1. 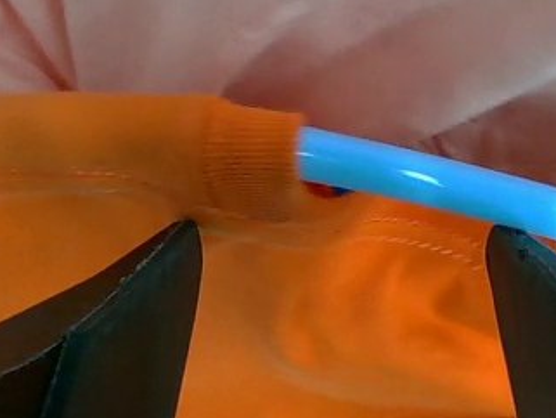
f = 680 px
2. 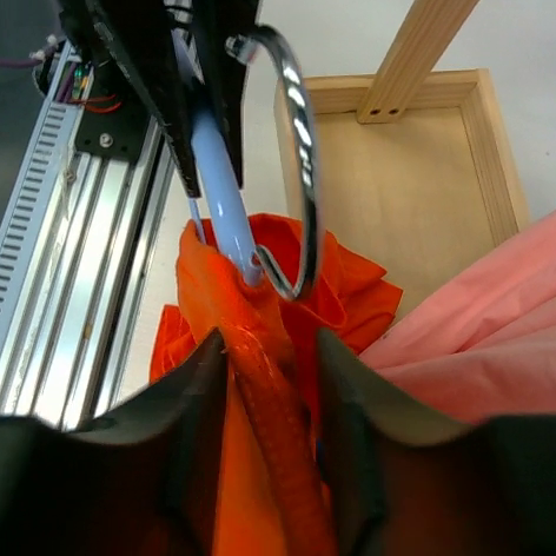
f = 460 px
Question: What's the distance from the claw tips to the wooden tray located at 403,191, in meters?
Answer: 0.410

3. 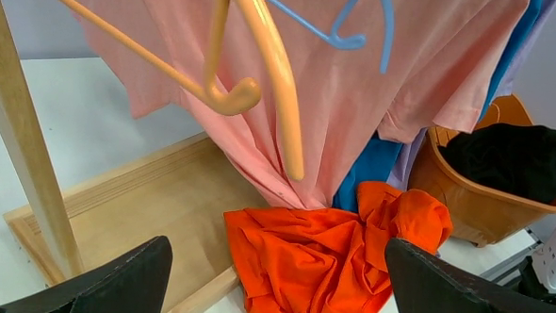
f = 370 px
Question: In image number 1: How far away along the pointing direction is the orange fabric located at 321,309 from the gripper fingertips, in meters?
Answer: 0.013

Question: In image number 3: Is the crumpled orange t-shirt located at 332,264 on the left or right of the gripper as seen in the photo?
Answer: right

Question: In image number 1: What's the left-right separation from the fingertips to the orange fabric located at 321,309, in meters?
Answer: left by 0.009

